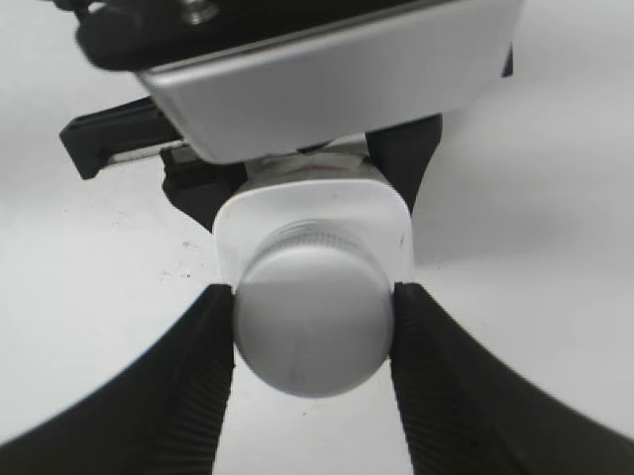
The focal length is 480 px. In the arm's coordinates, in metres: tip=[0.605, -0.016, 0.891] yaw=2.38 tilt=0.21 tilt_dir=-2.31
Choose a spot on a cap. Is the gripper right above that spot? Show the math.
Cap: pixel (312, 332)
Spot straight below the gripper: (314, 321)
Offset right in the picture: about -0.001 m
Offset up in the picture: about 0.003 m
Picture right, in the arm's axes = (cos(yaw), sin(yaw)) = (cos(2.38), sin(2.38)) = (-0.724, 0.690)
Picture up, in the arm's axes = (-sin(yaw), cos(yaw)) = (-0.690, -0.724)
Move = offset right * picture right + offset up * picture up = -0.001 * (-0.724, 0.690) + 0.003 * (-0.690, -0.724) = (-0.001, -0.003) m
Goal = tip + move = (0.605, -0.016) + (-0.001, -0.003) = (0.604, -0.019) m
Distance to move = sqrt((-0.001)^2 + (-0.003)^2) = 0.003 m
Lined up (within 0.02 m)? 0.003 < 0.02, so yes
